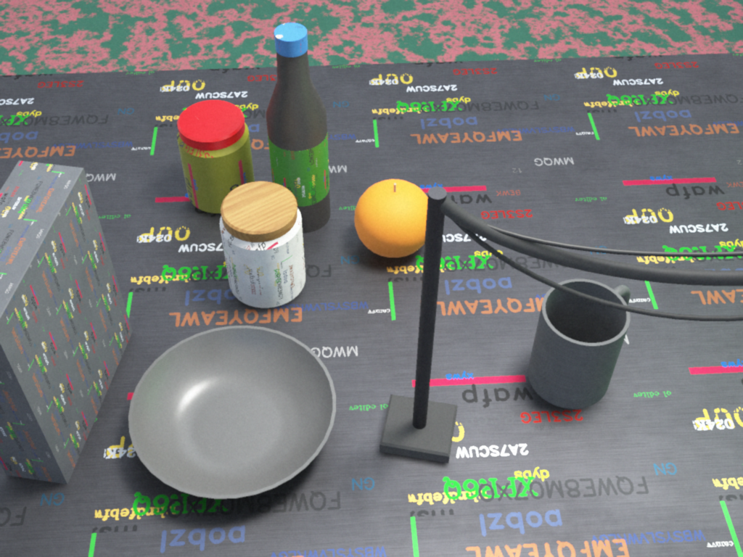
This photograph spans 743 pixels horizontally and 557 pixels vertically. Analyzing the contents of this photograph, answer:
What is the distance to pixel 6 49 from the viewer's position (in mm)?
2280

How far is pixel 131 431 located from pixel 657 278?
17.65 inches

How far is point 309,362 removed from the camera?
84.7cm

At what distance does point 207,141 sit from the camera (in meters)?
0.94

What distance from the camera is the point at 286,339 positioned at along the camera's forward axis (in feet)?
2.82

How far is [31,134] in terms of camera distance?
1.11m

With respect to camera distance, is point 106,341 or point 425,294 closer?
point 425,294

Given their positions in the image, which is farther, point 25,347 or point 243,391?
point 243,391

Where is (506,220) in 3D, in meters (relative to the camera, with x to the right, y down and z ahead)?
(0.148, -0.064, 1.013)

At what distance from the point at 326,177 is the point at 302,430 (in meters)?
0.28

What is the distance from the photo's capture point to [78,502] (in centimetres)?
78.4

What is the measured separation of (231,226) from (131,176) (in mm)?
260

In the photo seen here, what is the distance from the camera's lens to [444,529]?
2.525 ft

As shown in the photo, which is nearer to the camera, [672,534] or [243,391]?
[672,534]

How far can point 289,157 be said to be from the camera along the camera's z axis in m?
0.92

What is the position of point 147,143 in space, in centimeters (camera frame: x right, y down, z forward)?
(-26.5, -15.9, 109.6)

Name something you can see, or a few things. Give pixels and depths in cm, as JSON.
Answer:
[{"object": "box", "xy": [54, 320], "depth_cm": 72.9}, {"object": "jar", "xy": [263, 244], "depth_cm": 85.9}]

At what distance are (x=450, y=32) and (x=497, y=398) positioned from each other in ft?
5.43
